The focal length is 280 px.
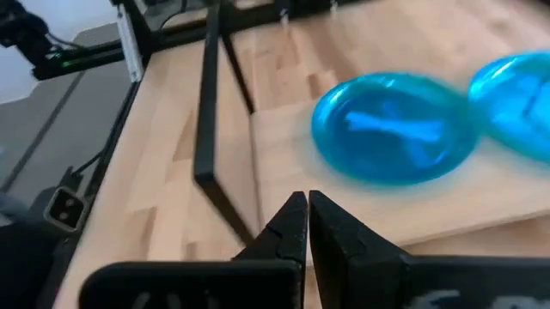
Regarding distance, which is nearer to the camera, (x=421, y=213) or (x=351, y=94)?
(x=421, y=213)

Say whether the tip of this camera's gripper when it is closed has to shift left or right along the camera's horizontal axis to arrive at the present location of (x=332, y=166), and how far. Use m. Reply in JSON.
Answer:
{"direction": "right", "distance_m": 0.041}

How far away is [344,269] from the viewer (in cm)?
6.2

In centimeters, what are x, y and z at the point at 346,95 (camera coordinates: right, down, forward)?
(7.5, -6.7, 31.9)

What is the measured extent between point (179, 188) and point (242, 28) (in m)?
0.412

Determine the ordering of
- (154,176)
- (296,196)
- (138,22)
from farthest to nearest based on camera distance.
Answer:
(138,22), (154,176), (296,196)

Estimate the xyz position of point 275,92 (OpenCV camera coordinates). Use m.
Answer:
(-0.008, -0.101, 0.454)

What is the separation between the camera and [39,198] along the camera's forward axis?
316mm

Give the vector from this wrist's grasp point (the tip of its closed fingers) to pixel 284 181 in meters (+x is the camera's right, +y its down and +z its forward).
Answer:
(-0.007, 0.008, 0.171)

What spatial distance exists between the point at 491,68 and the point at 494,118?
0.068 m

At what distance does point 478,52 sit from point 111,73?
69.8 centimetres

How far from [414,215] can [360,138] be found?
0.094 meters

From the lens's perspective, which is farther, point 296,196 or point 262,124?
point 262,124

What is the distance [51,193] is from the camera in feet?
1.047

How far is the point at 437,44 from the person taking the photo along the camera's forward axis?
1.505ft

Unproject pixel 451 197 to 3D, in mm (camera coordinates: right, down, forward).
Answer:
(144, 36, 236)

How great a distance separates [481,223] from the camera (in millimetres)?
218

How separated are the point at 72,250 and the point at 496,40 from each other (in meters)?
0.659

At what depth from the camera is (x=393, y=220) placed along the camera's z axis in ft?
0.769

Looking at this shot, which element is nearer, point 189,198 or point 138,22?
point 189,198

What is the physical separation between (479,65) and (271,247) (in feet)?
1.564

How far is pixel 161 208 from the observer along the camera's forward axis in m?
0.344

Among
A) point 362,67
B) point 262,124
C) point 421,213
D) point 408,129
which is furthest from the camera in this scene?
point 362,67

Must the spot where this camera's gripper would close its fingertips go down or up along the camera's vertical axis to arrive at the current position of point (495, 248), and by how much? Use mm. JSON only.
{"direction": "down", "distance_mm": 66}

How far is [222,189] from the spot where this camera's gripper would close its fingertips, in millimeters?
47

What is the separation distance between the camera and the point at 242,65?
0.524 metres

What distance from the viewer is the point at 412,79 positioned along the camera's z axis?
31.8 centimetres
